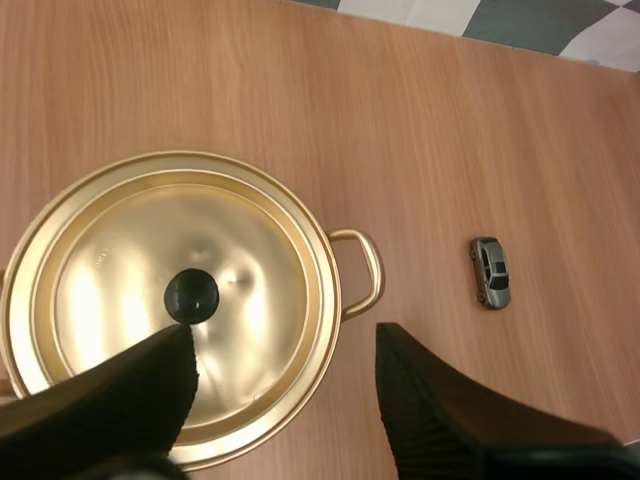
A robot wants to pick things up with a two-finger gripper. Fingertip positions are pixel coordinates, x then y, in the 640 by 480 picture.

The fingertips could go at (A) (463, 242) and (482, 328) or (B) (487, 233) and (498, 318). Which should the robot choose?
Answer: B

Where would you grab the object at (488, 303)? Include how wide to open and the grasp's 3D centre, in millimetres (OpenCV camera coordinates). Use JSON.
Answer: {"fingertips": [[475, 233], [498, 316]], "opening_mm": 79, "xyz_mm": [148, 32, 358]}

